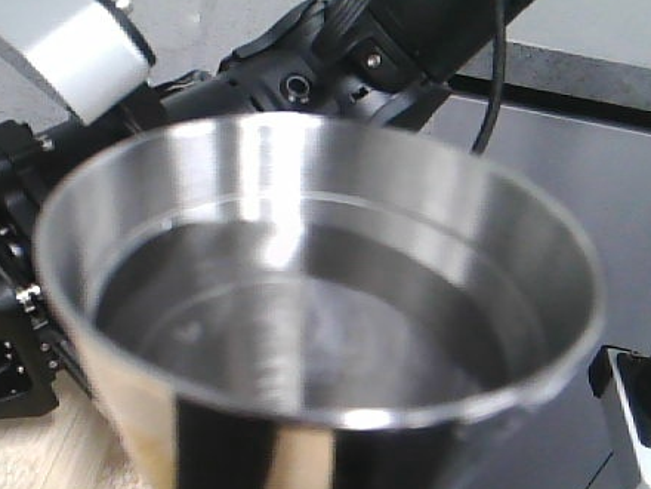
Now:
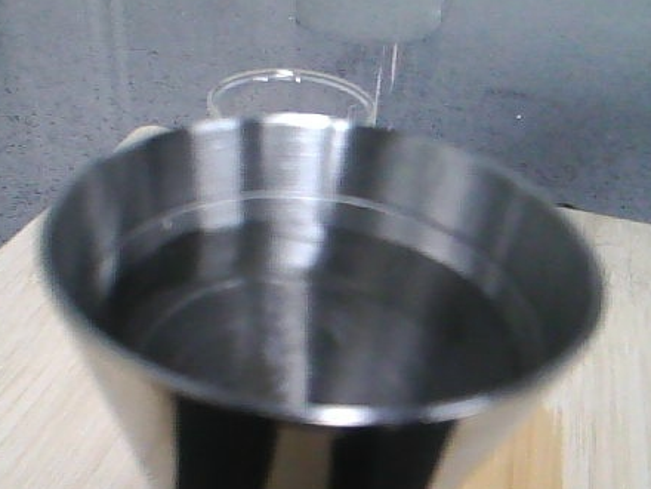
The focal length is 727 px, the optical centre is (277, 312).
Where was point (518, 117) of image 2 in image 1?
hidden
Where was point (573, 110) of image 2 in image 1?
hidden
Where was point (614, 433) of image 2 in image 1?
out of view
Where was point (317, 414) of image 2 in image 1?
moved
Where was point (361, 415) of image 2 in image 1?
moved
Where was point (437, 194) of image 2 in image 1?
moved
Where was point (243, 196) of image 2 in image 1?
moved
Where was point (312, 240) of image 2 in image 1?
moved
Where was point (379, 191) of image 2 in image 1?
moved
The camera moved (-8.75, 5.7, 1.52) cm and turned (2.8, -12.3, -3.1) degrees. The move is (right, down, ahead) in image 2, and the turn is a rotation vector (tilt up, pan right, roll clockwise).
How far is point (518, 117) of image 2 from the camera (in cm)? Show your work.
In image 1: hidden, so can't triangulate
Estimated depth ≈ 40.7 cm
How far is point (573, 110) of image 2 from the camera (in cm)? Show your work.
In image 1: hidden, so can't triangulate
Estimated depth ≈ 41.8 cm
